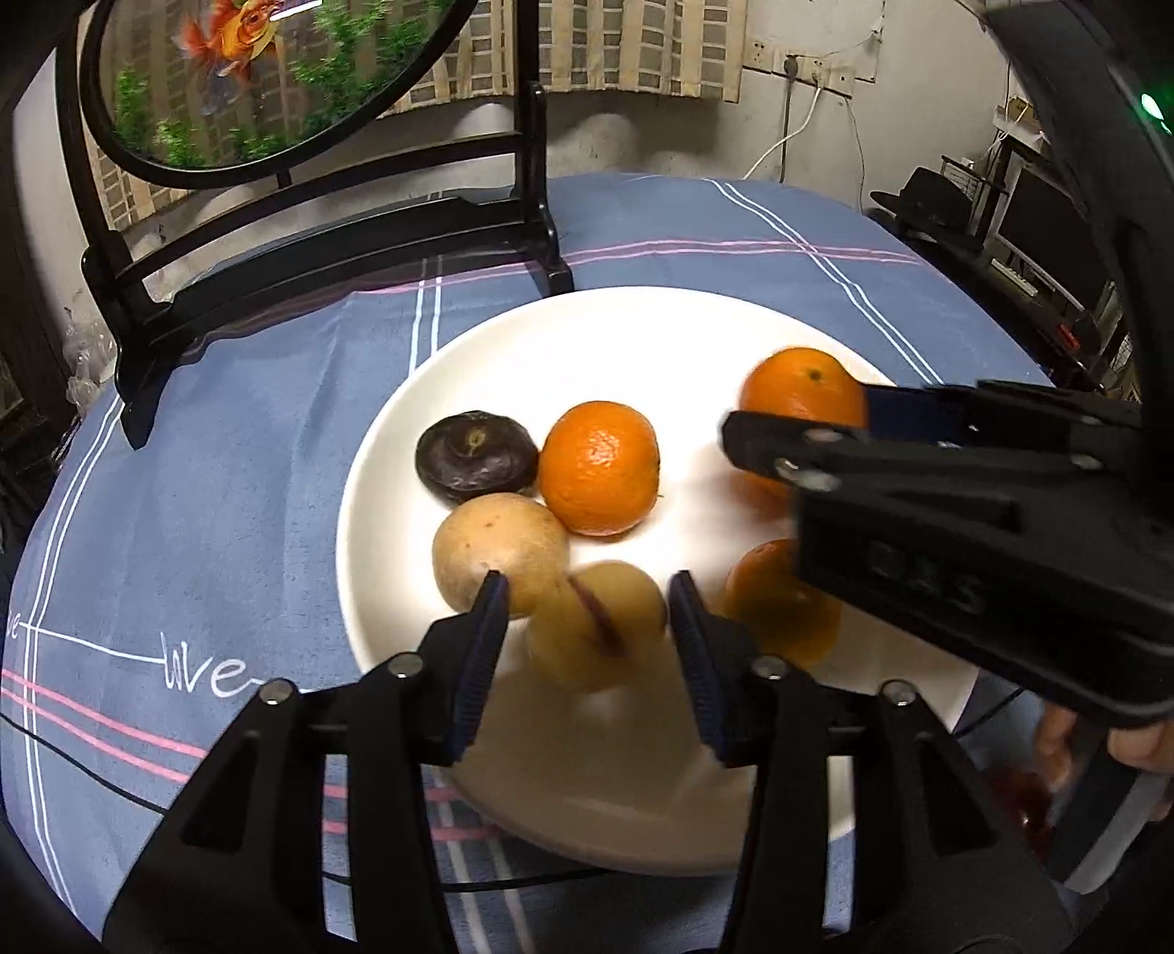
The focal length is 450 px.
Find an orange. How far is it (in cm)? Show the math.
Position in the image: (601, 455)
Edge pixels: (598, 401), (598, 536)
Apparent size = 536 − 401 = 135 px
Real size ≈ 4.5 cm
Distance from the camera = focal length × real size ÷ apparent size = 450 × 4.5 ÷ 135 = 15.0 cm
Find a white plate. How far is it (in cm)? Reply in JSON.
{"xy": [609, 780], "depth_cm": 10.8}
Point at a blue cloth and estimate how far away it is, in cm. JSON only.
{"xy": [210, 558], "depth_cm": 15.3}
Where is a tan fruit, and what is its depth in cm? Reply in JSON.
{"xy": [596, 624], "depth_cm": 10.1}
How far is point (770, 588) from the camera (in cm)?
12.1
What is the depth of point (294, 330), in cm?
26.5
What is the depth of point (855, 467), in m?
0.069
